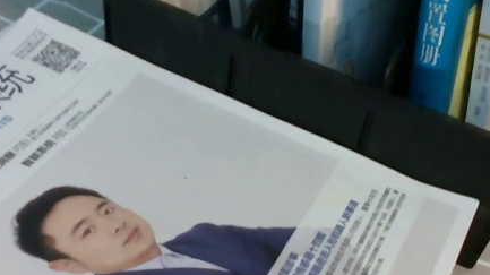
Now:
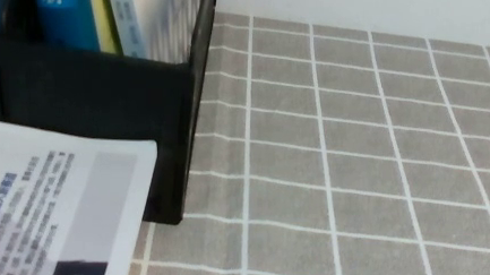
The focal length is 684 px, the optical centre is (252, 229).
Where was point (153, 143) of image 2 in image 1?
[476, 201]
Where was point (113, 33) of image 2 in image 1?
[465, 88]
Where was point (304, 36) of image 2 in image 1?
out of view
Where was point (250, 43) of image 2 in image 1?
out of view
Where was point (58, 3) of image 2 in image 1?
[432, 64]
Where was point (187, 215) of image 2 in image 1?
[480, 262]
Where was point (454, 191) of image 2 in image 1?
out of view
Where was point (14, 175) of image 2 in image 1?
[356, 204]
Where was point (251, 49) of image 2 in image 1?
out of view
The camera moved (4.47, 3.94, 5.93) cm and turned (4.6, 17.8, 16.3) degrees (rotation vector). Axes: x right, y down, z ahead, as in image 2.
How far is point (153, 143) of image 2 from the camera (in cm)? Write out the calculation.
In image 1: (476, 201)
Lens distortion: small
Without the rotation = (476, 201) rotated by (-4.6, -17.8, -16.3) degrees = (250, 226)
Disparity in x = 250 − 153 = 97 px
Pixels from centre = 250 − 252 = -2 px
Depth = (focal length × move right − pixels from centre × move ahead) ÷ disparity = (684 × 4.47 − (-2) × 5.93) ÷ 97 = (3057.48 − (-11.86)) ÷ 97 = 3069.34 ÷ 97 = 31.6 cm
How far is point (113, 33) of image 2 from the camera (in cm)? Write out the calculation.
In image 1: (465, 88)
Lens distortion: small
Without the rotation = (465, 88) rotated by (-4.6, -17.8, -16.3) degrees = (210, 126)
Disparity in x = 210 − 113 = 97 px
Pixels from centre = 210 − 252 = -42 px
Depth = (focal length × move right − pixels from centre × move ahead) ÷ disparity = (684 × 4.47 − (-42) × 5.93) ÷ 97 = (3057.48 − (-249.06)) ÷ 97 = 3306.54 ÷ 97 = 34.1 cm
